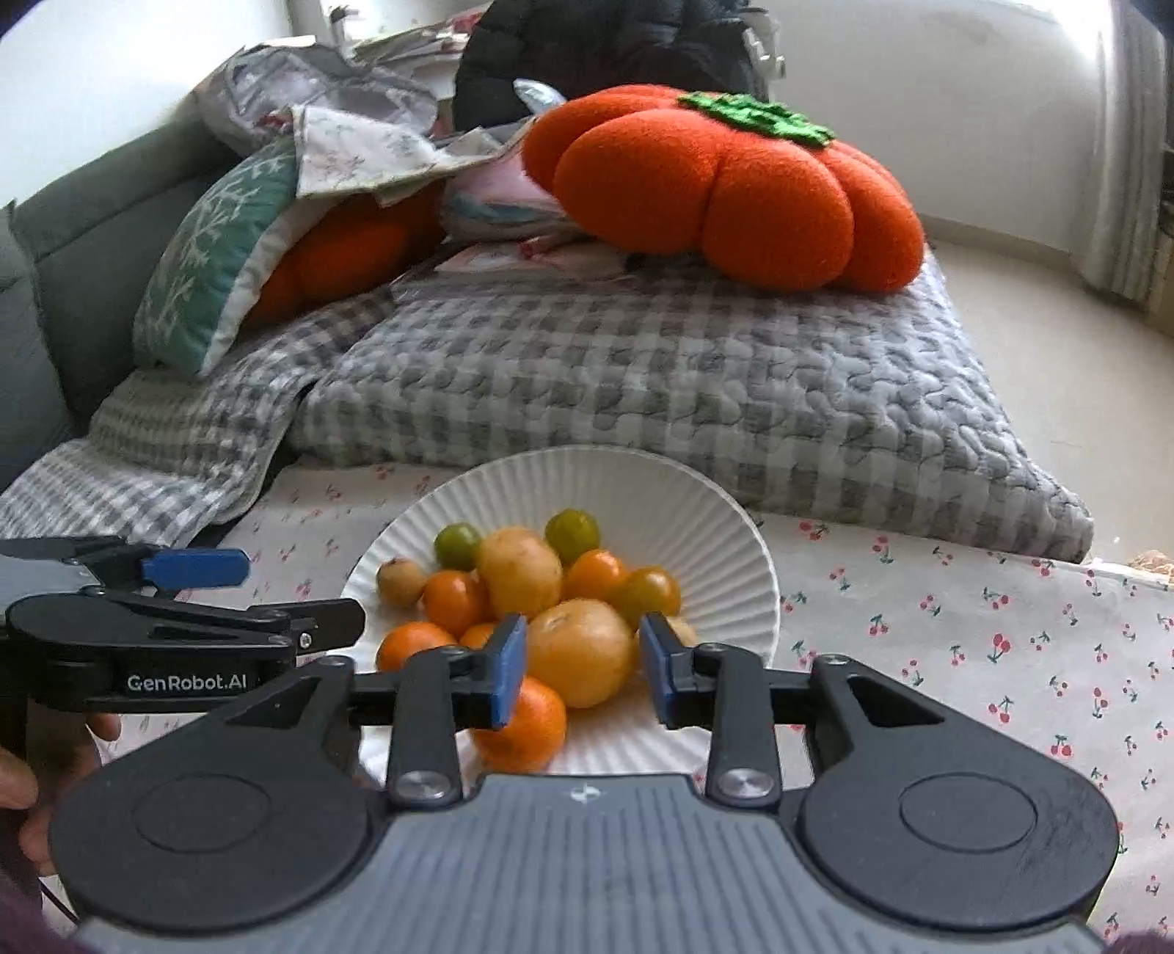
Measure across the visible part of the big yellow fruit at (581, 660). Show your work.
Real span ≈ 4.7 cm
Endpoints: (579, 710), (584, 598)
Span in the image = √((584 − 579)² + (710 − 598)²) = 112 px
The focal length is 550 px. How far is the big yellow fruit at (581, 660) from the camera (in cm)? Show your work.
Distance = focal length × real span ÷ span in the image = 550 × 4.7 ÷ 112 = 23.1 cm
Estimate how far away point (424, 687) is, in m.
0.081
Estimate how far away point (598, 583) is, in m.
0.251
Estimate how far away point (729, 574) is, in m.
0.241
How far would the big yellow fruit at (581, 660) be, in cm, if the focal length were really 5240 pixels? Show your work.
Distance = focal length × real span ÷ span in the image = 5240 × 4.7 ÷ 112 = 219.9 cm
